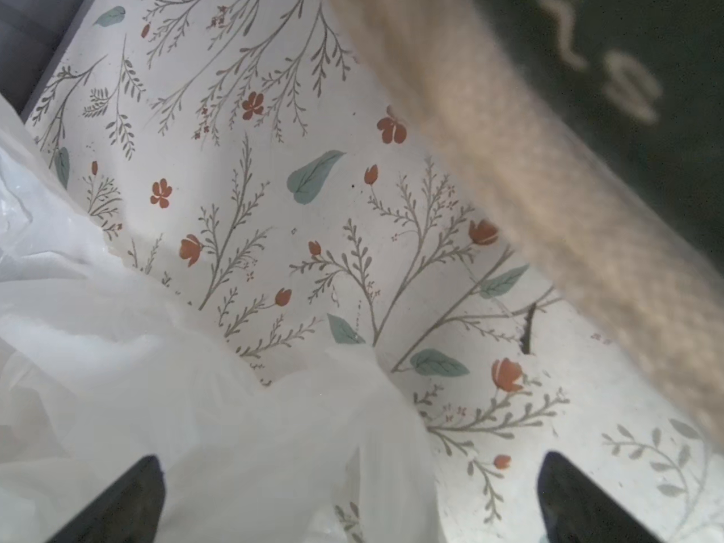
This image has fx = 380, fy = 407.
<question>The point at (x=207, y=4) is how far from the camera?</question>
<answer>~21.6 centimetres</answer>
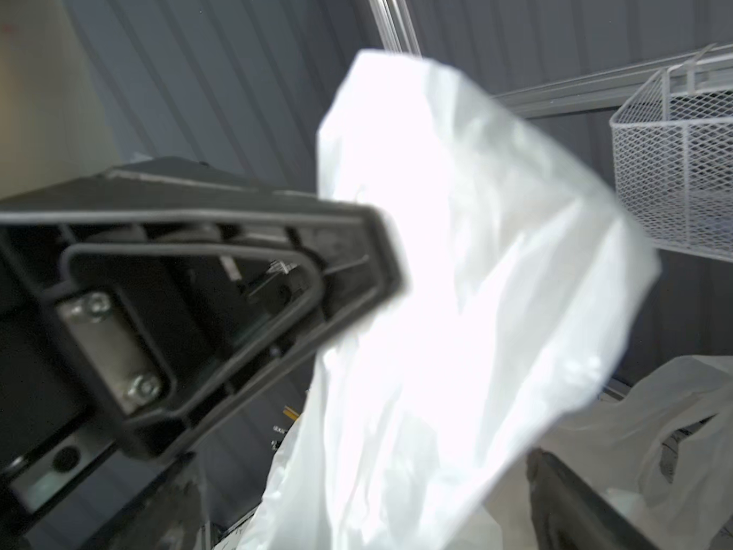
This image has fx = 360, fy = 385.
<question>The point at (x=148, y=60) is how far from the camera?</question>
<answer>~51.7 centimetres</answer>
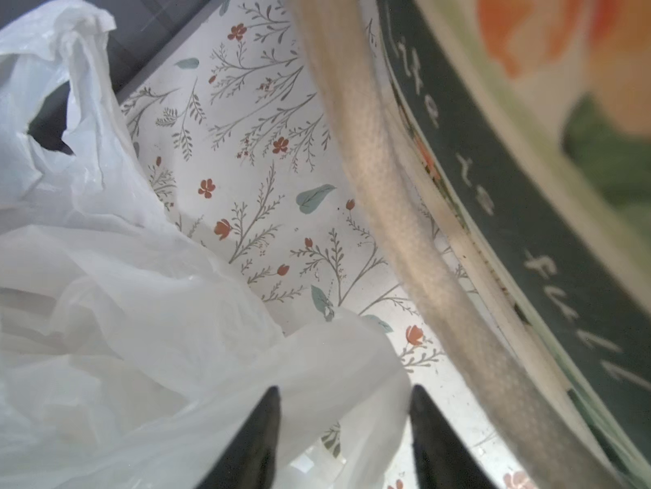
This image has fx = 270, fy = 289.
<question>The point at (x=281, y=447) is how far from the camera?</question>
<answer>~11.2 centimetres</answer>
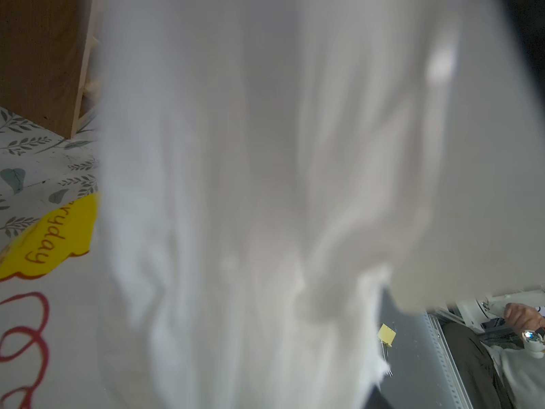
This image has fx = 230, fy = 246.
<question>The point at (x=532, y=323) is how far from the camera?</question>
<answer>~72.3 centimetres</answer>
